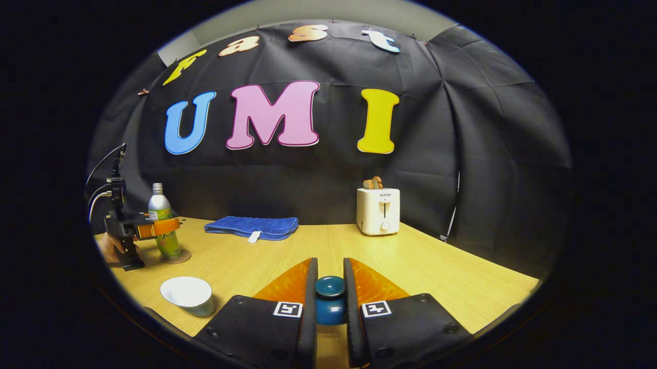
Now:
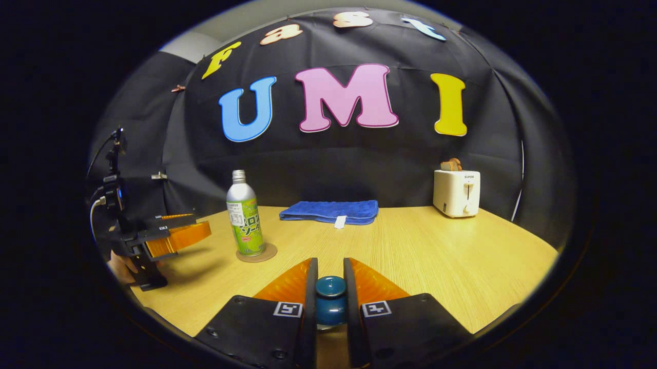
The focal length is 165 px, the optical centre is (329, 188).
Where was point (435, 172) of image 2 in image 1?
[357, 190]
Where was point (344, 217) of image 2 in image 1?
[258, 232]
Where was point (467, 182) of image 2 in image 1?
[383, 200]
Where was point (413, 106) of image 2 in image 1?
[338, 123]
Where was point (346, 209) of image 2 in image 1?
[264, 225]
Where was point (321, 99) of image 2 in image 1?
[248, 117]
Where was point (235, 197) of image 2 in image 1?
[154, 206]
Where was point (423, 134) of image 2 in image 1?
[345, 151]
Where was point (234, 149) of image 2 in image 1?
[171, 161]
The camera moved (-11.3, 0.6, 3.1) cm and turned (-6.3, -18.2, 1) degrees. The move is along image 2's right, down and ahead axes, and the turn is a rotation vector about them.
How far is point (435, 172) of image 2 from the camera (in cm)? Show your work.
Same point in image 1: (357, 190)
Lens distortion: too large to triangulate
Depth by eye ≈ 57.6 cm
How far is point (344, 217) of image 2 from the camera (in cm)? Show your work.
Same point in image 1: (258, 232)
Lens distortion: too large to triangulate
Depth by eye ≈ 54.6 cm
